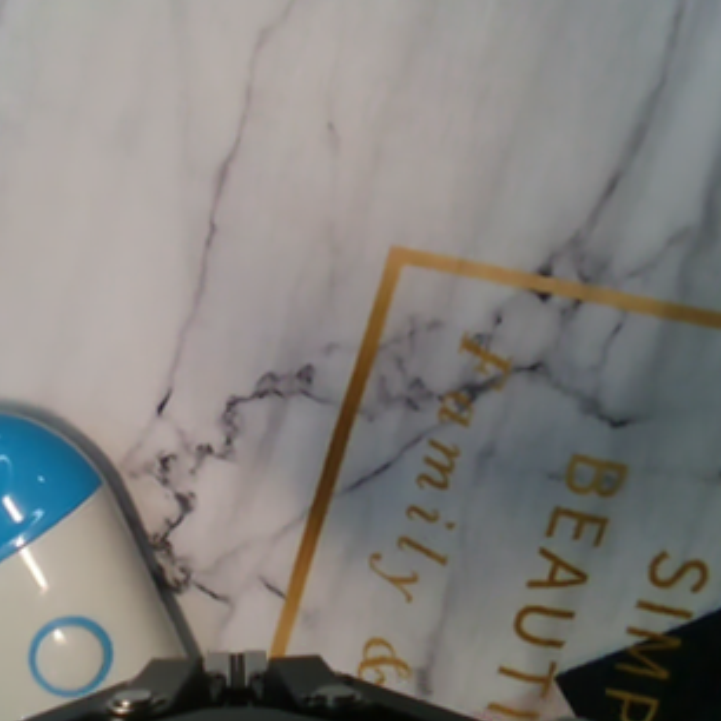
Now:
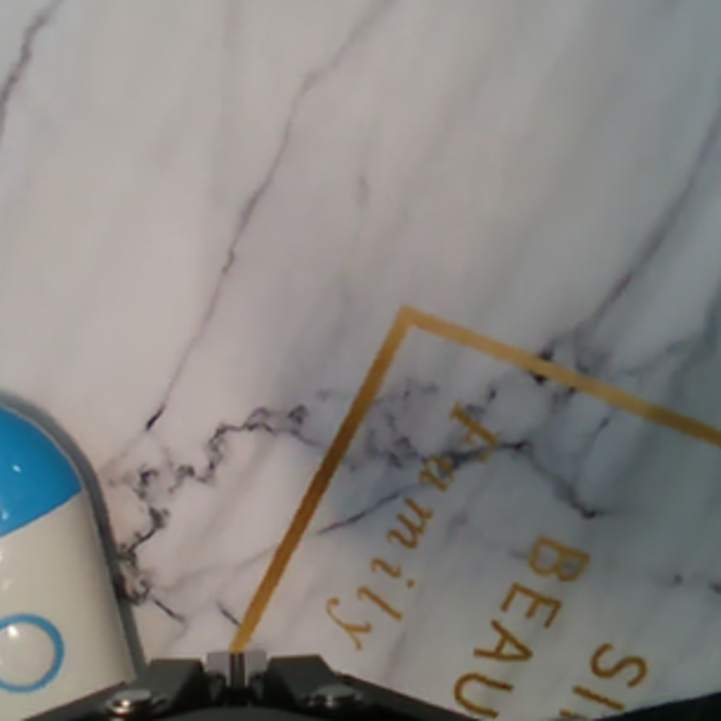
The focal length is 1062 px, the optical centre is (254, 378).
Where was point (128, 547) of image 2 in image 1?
[160, 536]
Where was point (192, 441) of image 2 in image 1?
[204, 419]
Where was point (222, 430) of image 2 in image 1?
[233, 402]
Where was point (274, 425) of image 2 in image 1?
[284, 388]
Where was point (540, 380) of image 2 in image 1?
[544, 297]
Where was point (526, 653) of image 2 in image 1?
[581, 576]
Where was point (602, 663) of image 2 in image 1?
[660, 573]
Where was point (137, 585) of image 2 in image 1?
[177, 573]
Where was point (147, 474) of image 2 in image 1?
[166, 460]
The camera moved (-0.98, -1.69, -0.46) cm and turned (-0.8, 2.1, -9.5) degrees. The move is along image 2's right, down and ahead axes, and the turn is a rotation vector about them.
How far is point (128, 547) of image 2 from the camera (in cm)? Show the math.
Same point in image 1: (160, 536)
Lens distortion: small
Without the rotation = (160, 536) rotated by (0.8, -2.1, 9.5) degrees = (97, 501)
Parallax in y = 501 - 547 = -46 px
Pixels from centre = 501 - 378 = 123 px
Depth = (focal length * move down - pixels from centre * move ahead) / parallax = (1062 * (-1.69) - 123 * (-0.46)) / (-46) = (-1794.78 - (-56.58)) / (-46) = -1738.2 / (-46) = 37.8 cm
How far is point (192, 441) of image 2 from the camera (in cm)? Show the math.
Same point in image 1: (204, 419)
Lens distortion: small
Without the rotation = (204, 419) rotated by (0.8, -2.1, 9.5) degrees = (160, 392)
Parallax in y = 392 - 441 = -49 px
Pixels from centre = 392 - 378 = 14 px
Depth = (focal length * move down - pixels from centre * move ahead) / parallax = (1062 * (-1.69) - 14 * (-0.46)) / (-49) = (-1794.78 - (-6.44)) / (-49) = -1788.34 / (-49) = 36.5 cm
